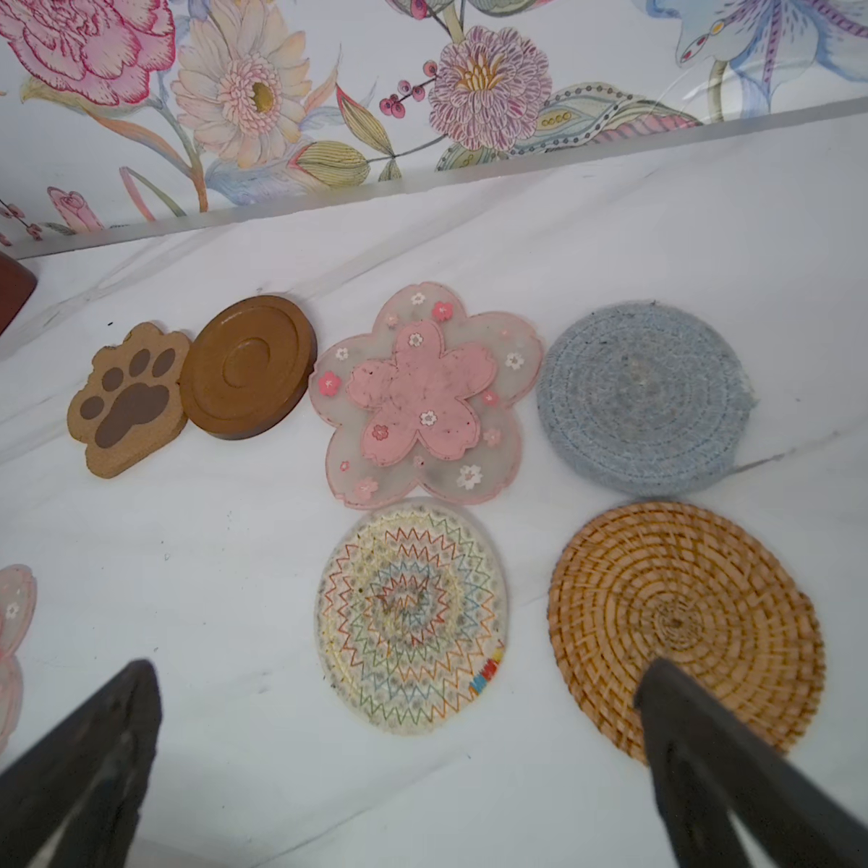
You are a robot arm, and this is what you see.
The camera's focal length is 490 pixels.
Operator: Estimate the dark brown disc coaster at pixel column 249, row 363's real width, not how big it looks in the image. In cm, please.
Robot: about 10.7 cm
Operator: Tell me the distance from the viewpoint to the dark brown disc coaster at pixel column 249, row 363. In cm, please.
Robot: about 36.0 cm
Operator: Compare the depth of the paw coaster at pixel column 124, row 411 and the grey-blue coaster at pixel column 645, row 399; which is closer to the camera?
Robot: the grey-blue coaster
